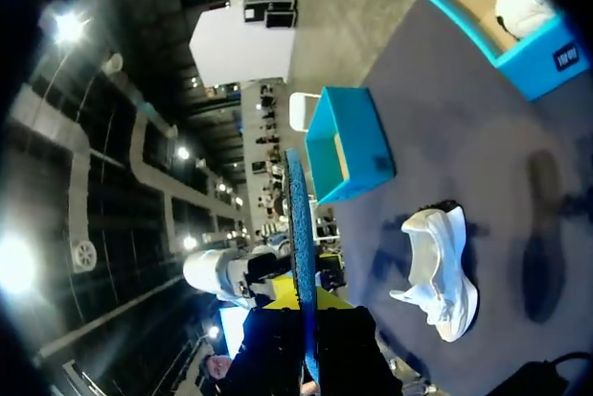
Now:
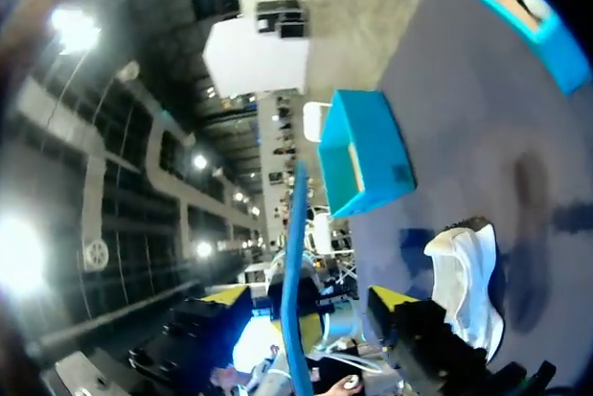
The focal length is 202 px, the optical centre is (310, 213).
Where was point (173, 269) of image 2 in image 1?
[161, 265]
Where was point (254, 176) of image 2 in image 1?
[237, 166]
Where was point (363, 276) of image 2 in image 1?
[350, 260]
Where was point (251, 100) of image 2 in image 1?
[235, 89]
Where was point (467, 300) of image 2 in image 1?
[440, 270]
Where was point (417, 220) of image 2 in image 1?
[397, 205]
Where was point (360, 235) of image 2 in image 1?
[344, 221]
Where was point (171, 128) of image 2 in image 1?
[155, 120]
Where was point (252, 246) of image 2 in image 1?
[236, 237]
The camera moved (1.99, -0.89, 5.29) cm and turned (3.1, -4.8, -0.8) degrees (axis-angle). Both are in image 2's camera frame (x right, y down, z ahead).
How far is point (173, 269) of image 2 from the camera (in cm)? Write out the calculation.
Match in image 1: (161, 265)
Lens distortion: too large to triangulate
Depth ~ 503.6 cm
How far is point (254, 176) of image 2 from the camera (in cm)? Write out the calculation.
Match in image 1: (237, 166)
Lens distortion: small
With the camera's turn undone = (237, 166) rotated by (-3.1, 4.8, 0.8) degrees = (257, 178)
Disparity in x = 257 - 254 = 3 px, too small to triangulate
Depth ~ 745.2 cm
